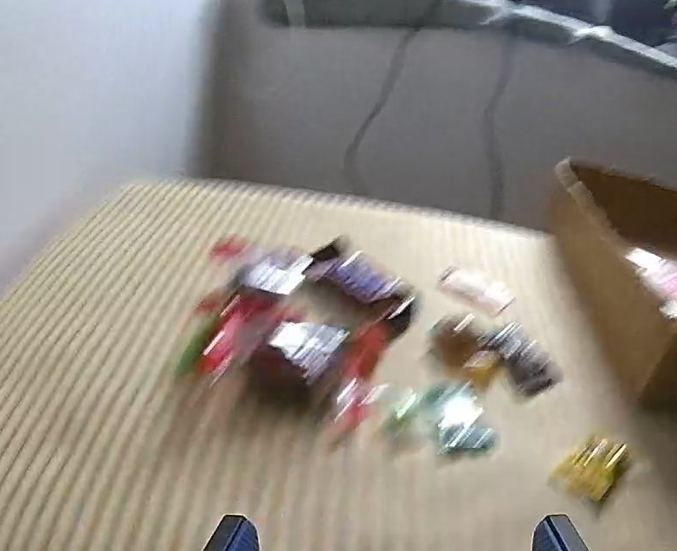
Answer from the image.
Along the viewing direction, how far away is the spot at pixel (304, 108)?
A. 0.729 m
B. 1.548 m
A. 0.729 m
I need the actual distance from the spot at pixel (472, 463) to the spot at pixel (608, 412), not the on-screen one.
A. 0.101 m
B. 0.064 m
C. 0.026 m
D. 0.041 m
A. 0.101 m
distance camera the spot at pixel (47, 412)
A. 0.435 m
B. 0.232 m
B. 0.232 m
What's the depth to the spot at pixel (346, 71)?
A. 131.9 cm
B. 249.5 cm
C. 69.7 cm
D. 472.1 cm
C. 69.7 cm
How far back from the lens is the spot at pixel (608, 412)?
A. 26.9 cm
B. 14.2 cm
A. 26.9 cm
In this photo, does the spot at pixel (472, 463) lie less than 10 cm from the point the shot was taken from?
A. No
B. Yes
A. No
